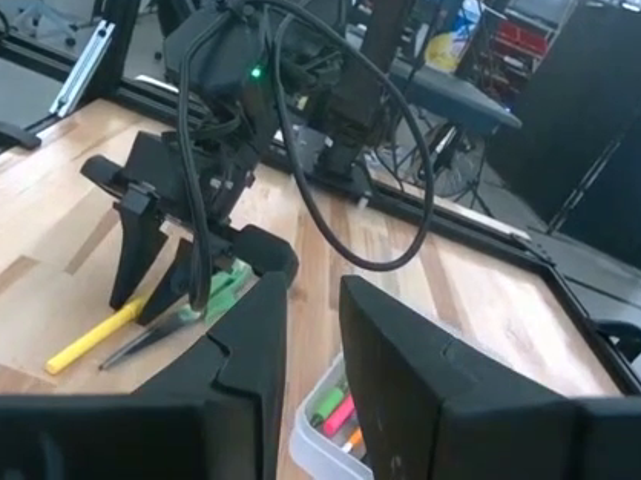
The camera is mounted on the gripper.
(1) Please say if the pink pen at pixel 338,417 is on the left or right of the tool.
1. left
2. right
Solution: 2
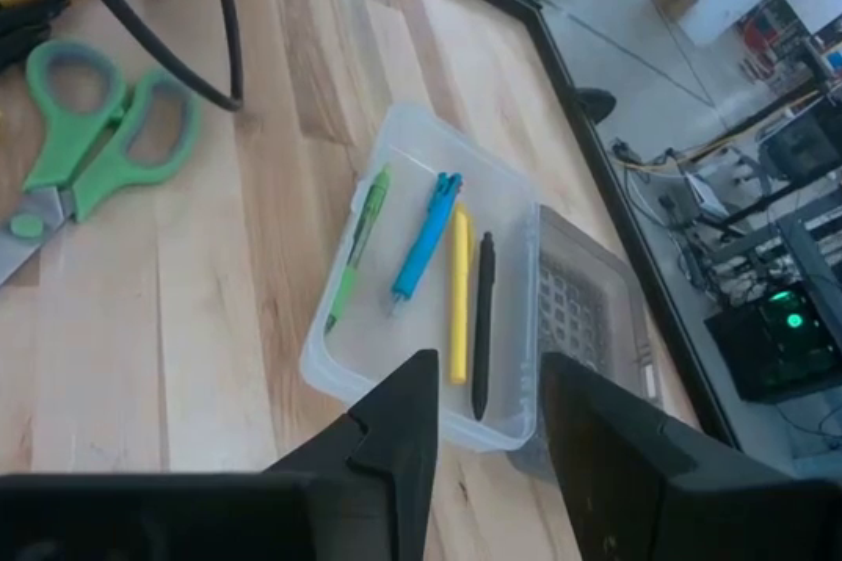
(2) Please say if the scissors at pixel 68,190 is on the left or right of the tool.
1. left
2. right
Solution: 1
